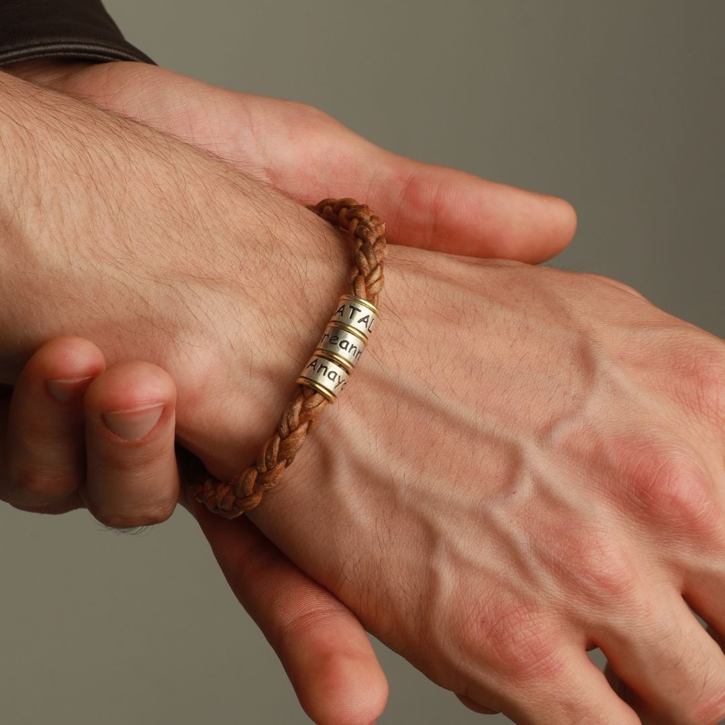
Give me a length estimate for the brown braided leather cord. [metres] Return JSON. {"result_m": 0.068}
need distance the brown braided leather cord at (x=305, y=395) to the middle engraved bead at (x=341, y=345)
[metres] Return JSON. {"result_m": 0.012}
